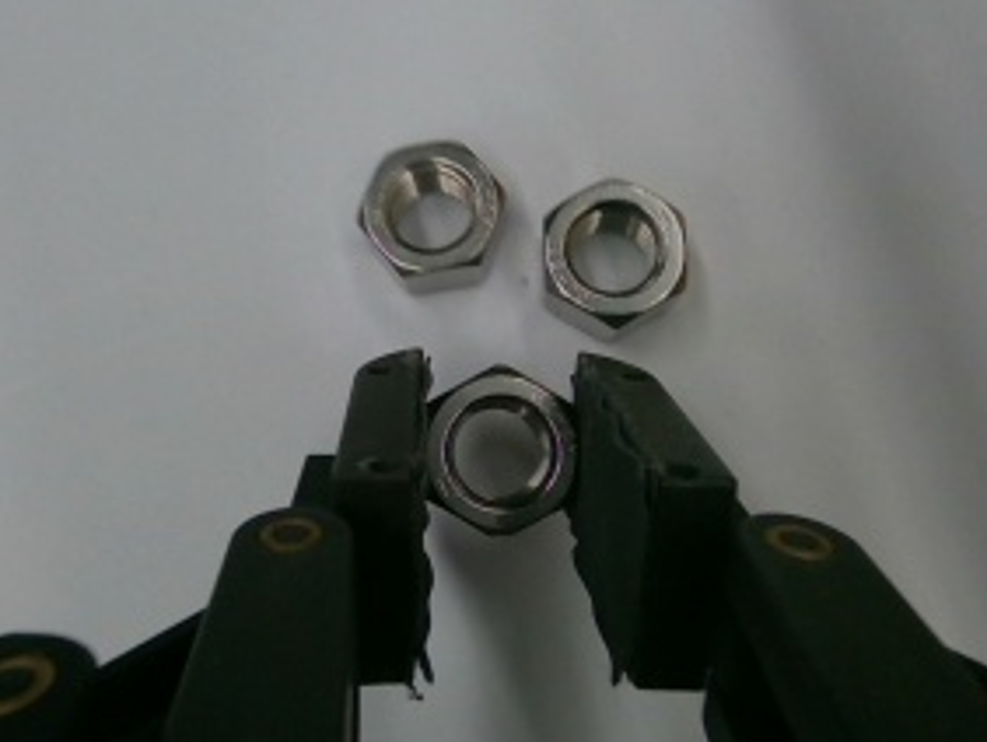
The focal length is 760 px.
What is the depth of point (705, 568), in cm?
7.0
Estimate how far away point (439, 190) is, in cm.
12.9
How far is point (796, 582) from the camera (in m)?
0.061
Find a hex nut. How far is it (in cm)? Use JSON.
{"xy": [498, 390], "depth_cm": 9.2}
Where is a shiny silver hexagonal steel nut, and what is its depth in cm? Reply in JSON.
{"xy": [425, 169], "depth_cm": 12.3}
